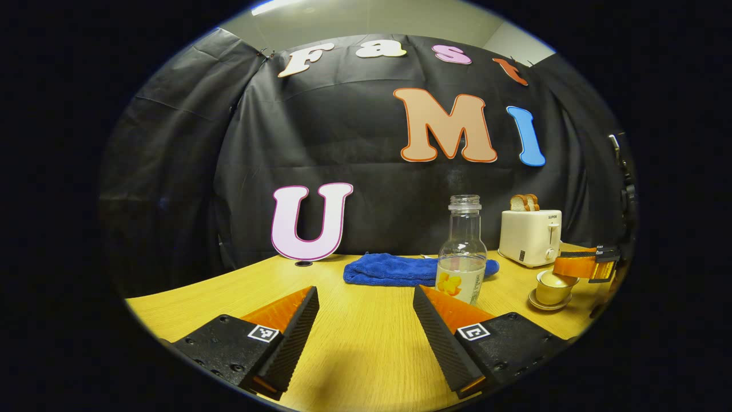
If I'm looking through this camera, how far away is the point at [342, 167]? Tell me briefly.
Maybe 0.680 m.

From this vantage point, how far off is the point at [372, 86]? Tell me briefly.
It's about 0.624 m away.

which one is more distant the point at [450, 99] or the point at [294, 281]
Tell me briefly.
It's the point at [450, 99].

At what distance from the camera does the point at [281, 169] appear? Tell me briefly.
I'd estimate 0.724 m.

